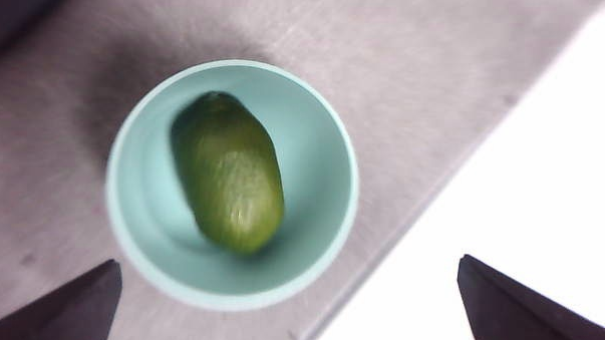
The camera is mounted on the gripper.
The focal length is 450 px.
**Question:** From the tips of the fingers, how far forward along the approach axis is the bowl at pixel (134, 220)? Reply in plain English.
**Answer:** The approach depth from the fingertips to the bowl at pixel (134, 220) is about 9.4 centimeters.

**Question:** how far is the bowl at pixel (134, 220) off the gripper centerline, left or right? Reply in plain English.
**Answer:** The lateral move that lines the hand up with the bowl at pixel (134, 220) is 7.8 centimeters to the left.

